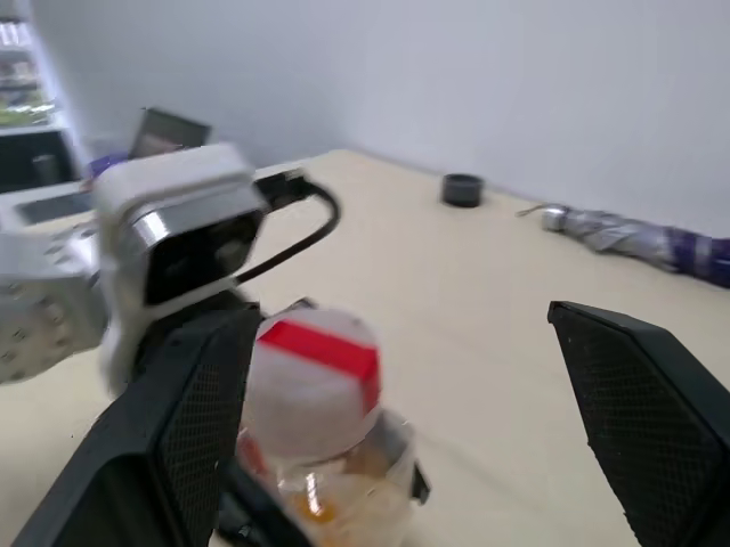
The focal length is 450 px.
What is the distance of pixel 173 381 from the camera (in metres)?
0.067

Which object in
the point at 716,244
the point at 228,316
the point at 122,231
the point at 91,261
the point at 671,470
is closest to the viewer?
the point at 671,470

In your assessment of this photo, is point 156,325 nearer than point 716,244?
Yes

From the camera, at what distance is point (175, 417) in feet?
0.205

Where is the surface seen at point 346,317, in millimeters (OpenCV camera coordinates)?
(-4, 17, 172)

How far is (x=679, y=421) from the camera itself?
63 mm

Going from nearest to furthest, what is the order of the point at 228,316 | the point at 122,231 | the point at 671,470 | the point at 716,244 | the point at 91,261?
the point at 671,470, the point at 228,316, the point at 122,231, the point at 91,261, the point at 716,244

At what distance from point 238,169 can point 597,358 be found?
0.378ft

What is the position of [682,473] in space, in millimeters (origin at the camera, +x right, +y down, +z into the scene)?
(46, 28, 63)

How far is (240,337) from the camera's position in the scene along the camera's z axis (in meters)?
0.091

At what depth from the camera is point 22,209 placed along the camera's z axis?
2.994 feet

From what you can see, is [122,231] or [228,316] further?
[122,231]

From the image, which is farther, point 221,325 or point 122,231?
point 122,231

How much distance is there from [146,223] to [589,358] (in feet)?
0.391

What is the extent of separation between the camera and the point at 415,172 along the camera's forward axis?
2.612ft

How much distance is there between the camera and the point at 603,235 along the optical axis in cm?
53.4

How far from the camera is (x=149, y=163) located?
13.8 centimetres

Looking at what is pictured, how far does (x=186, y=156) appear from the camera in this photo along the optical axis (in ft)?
0.468

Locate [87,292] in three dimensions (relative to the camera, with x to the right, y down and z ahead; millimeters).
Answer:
(-117, 8, 195)

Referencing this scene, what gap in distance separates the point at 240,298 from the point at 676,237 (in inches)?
20.12

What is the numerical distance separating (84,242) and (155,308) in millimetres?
72

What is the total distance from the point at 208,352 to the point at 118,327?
0.109 metres
